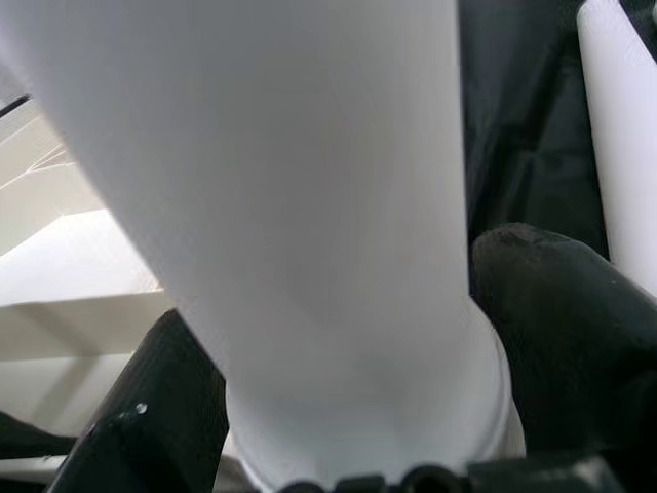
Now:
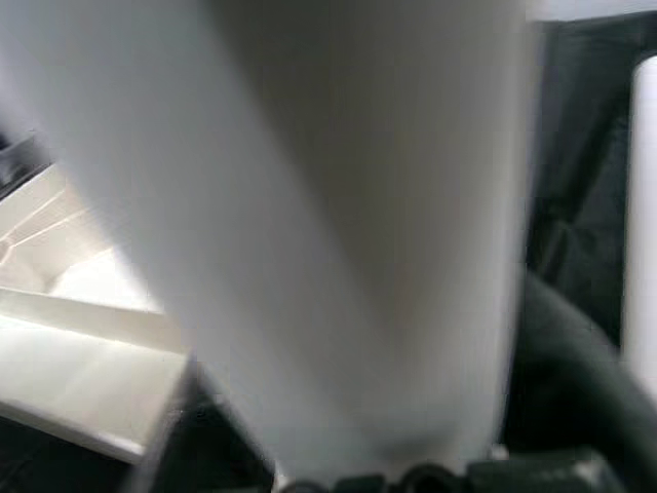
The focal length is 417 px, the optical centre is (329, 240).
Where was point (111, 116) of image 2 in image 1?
out of view
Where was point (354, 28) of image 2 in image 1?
out of view
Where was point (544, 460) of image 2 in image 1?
on the gripper
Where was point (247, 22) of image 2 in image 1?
out of view
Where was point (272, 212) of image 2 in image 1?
out of view
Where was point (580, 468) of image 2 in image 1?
on the gripper
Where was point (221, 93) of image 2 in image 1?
out of view
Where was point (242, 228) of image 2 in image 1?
out of view
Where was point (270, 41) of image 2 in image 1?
out of view
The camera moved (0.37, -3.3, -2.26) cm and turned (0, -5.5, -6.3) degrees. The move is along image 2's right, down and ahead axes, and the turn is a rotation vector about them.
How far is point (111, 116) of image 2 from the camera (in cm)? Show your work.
In image 1: out of view, so can't triangulate
Depth ≈ 4.7 cm
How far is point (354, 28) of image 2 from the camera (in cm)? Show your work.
In image 1: out of view, so can't triangulate
Depth ≈ 4.1 cm
